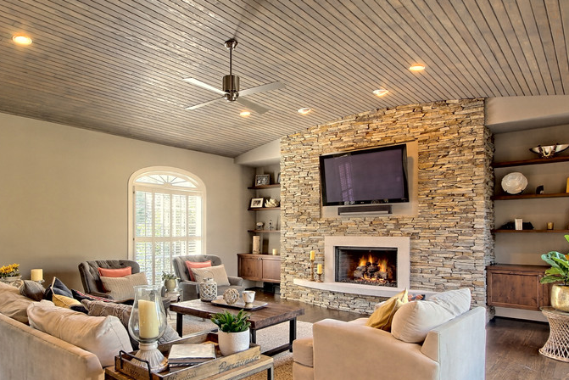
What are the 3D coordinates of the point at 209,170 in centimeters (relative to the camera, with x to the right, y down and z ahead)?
(-140, -35, 788)

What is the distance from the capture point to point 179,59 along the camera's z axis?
4194 mm

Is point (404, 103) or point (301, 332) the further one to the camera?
point (404, 103)

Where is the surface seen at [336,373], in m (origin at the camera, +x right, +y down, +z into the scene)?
(0.36, 1.29, 2.96)

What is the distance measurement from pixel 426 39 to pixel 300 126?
10.8 ft

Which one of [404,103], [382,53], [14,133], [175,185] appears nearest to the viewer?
[382,53]

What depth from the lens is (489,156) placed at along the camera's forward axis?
6.01m

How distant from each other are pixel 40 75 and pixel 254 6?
2.46 meters

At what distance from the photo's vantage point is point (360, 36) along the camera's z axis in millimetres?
3890

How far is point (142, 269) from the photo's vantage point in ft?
21.6

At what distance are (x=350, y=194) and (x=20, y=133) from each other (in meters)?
4.61

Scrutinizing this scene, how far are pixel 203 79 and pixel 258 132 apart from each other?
251 centimetres

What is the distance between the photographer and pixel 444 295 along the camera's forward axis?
10.5 ft

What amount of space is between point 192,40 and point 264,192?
5179 mm

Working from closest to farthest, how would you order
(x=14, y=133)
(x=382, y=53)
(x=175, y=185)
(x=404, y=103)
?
(x=382, y=53)
(x=14, y=133)
(x=404, y=103)
(x=175, y=185)

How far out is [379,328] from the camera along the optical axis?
9.71 ft

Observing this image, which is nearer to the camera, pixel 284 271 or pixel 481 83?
pixel 481 83

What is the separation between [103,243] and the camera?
6.01 meters

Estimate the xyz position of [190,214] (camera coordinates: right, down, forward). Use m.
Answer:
(-1.70, 0.44, 7.52)

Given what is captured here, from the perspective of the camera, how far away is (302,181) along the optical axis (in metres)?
7.25

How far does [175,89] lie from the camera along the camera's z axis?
499cm

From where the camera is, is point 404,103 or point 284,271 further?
point 284,271

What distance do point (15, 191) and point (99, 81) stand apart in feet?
6.12
